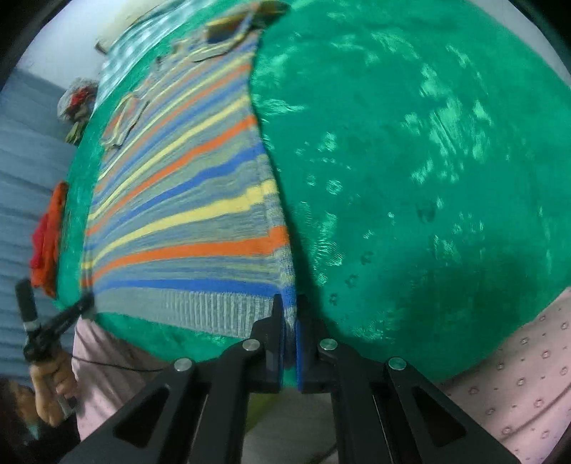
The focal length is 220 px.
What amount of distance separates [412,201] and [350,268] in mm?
46

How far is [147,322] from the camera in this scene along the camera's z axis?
0.162 meters

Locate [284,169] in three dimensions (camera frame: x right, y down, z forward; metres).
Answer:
(-0.003, -0.043, 0.126)

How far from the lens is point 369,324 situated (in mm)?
98

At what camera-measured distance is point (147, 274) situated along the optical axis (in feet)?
0.536

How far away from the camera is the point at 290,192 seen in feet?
0.403

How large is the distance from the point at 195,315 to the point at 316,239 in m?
0.098

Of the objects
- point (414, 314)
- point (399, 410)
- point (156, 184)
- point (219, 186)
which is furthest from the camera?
point (156, 184)

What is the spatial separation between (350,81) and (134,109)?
0.419m

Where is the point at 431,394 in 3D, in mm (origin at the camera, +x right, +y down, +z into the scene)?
(48, 52, 49)

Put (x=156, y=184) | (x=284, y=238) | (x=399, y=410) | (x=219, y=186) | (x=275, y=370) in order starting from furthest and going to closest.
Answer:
(x=156, y=184) → (x=219, y=186) → (x=284, y=238) → (x=275, y=370) → (x=399, y=410)

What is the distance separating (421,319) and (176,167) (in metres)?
0.213

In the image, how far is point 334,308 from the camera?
0.106 metres

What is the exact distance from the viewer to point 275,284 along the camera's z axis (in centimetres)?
11.4

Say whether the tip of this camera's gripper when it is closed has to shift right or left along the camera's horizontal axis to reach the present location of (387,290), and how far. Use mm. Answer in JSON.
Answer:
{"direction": "right", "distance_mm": 46}

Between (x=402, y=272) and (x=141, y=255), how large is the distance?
21.0cm

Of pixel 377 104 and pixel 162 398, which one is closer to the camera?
pixel 162 398

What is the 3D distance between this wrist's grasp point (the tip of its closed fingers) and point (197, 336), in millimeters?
74

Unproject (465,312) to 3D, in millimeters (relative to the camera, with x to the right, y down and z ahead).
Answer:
(88, 36, 79)

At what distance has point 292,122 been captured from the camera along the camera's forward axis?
0.130 m

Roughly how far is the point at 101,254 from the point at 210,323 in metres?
0.242

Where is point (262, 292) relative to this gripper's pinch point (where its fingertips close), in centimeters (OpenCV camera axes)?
(-1.6, -0.8, -1.2)

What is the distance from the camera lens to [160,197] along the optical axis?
0.568 ft

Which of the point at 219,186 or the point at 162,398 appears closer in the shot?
the point at 162,398

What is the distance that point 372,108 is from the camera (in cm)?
10.7

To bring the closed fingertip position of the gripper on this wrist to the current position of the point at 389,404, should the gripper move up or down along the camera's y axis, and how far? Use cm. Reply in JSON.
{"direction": "down", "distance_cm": 2.2}
